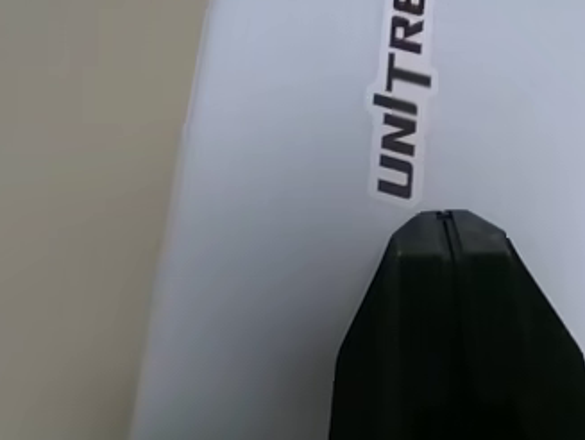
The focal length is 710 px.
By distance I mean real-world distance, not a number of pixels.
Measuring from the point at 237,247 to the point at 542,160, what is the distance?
58 mm

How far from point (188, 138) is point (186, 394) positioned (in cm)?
4.5

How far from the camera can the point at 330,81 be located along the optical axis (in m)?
0.131

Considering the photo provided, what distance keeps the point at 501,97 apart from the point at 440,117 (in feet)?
0.043

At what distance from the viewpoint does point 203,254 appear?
122mm

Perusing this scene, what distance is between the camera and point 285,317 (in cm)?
11.8

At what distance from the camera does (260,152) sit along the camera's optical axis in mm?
127

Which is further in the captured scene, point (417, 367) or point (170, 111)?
point (170, 111)

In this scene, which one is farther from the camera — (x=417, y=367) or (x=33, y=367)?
(x=33, y=367)

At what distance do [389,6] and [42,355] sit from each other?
88mm

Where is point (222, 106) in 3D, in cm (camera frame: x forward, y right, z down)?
(13.1, -1.2, -2.1)

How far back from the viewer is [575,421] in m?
0.070

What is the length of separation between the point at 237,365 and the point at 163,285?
0.062 feet

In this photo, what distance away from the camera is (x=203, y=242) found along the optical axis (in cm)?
12.3

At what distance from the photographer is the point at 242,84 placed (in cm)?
13.1

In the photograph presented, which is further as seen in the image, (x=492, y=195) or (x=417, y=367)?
(x=492, y=195)

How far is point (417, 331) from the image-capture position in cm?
8.1

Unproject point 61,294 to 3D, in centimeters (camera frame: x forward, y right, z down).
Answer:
(12.6, -3.8, 1.2)

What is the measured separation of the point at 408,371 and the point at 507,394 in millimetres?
11

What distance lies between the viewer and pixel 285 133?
5.05 inches

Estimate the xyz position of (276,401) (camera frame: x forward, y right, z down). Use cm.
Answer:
(11.4, -0.2, 2.9)
